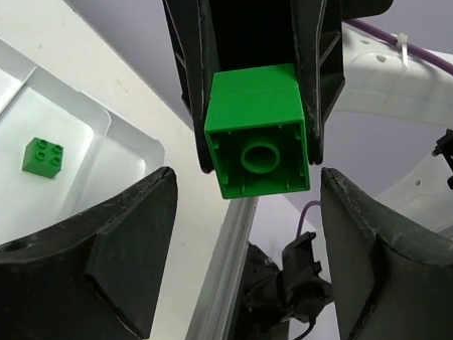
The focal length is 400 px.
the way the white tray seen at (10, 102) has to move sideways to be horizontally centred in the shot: right.
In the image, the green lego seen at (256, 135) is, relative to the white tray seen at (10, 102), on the right.
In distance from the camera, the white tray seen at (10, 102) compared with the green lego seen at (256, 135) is farther.
